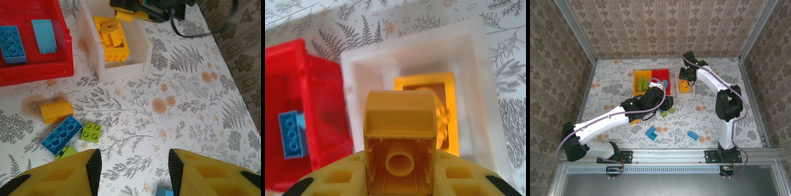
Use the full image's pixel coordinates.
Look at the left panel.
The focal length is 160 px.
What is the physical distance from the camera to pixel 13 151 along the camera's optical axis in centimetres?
24.5

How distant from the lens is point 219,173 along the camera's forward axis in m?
0.067

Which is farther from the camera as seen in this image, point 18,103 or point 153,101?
point 153,101

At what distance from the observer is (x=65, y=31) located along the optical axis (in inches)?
10.28

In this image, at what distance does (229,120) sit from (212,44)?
0.280 meters

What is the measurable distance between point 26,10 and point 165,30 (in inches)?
14.21

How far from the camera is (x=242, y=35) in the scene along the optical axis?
0.568m

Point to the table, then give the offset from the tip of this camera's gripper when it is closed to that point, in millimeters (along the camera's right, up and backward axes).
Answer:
(191, 102), offset (163, 23, -342)

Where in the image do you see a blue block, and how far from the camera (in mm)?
(62, 134), 264 mm

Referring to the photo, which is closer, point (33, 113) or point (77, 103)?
point (33, 113)

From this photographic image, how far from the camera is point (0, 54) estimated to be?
27.0 cm

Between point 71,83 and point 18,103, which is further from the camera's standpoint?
point 71,83

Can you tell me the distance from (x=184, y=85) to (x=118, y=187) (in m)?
0.306

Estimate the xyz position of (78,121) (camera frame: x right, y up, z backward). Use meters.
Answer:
(-0.101, -0.044, -0.299)

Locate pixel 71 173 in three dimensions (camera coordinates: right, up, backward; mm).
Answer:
(-25, -32, -67)

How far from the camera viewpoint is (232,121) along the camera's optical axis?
0.478 m

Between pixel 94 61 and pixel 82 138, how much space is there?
0.484 feet

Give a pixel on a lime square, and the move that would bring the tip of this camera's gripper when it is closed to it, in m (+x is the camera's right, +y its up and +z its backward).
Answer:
[91, 132], offset (-0.074, -0.026, -0.190)

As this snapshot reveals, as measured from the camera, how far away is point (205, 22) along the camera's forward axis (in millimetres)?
602

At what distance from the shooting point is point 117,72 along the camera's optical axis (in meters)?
0.322
